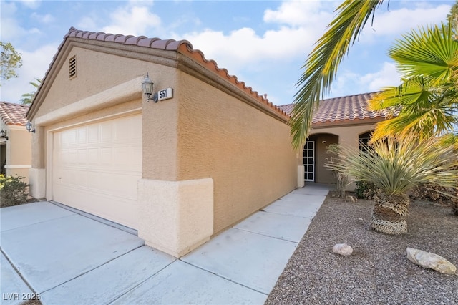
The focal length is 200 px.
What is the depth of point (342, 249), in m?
3.87
